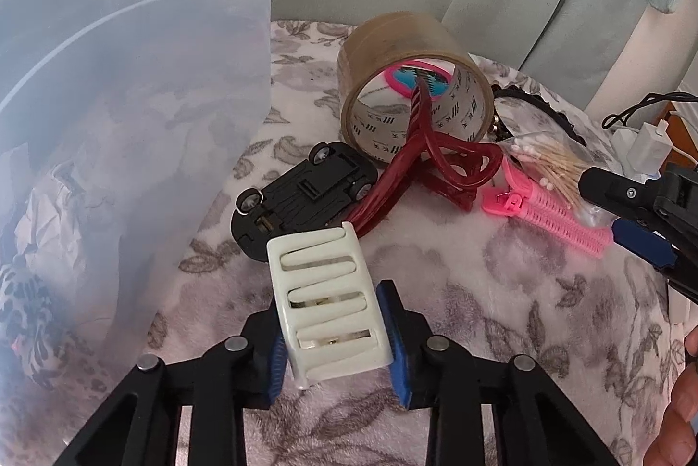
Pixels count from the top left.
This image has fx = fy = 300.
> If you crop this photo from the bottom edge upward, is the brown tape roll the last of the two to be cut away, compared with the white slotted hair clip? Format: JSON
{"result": "yes"}
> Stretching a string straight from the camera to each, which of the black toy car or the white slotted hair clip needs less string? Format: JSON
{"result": "the white slotted hair clip"}
